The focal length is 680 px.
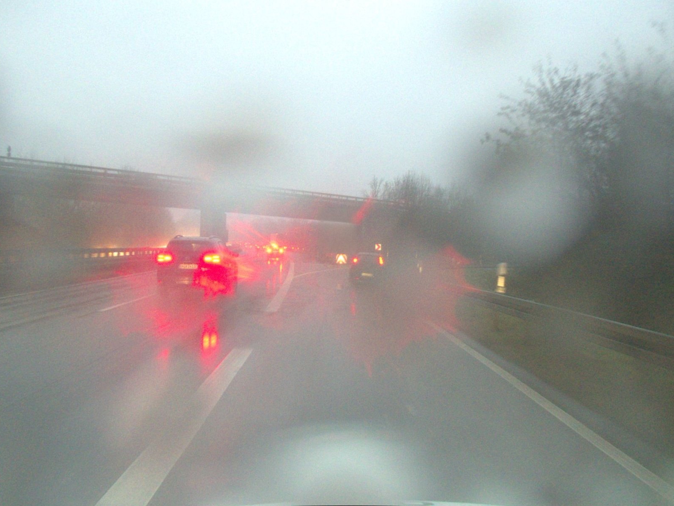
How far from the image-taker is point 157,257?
17251 millimetres

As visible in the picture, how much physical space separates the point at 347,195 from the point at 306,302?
84.3 feet

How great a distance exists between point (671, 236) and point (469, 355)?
1559 cm

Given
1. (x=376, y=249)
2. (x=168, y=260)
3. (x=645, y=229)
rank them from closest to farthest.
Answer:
(x=168, y=260) < (x=645, y=229) < (x=376, y=249)

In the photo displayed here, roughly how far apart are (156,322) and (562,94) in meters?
17.4

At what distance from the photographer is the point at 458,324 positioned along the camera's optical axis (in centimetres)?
1461

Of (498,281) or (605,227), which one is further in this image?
(605,227)

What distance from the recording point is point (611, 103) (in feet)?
83.8

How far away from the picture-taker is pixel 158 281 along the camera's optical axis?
17.1 meters

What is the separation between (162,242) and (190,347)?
260 centimetres

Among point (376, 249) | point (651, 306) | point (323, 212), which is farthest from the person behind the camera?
point (323, 212)

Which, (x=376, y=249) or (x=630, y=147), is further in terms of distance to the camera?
(x=376, y=249)

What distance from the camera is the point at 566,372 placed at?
8448 mm

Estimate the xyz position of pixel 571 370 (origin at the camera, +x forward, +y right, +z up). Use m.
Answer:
(8.51, 2.93, -1.41)

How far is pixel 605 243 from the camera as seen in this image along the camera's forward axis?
838 inches

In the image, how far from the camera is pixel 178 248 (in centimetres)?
1719

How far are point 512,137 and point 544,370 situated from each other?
1052 inches

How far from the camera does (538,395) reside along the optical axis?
717 cm

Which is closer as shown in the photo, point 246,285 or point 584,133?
point 246,285

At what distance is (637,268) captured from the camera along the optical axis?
21.5 meters

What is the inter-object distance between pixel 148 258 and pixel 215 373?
937 centimetres

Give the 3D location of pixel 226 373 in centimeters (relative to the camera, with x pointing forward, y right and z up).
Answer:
(824, -134, -138)

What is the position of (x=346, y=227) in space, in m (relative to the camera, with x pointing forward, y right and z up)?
(75.32, 1.05, 2.72)
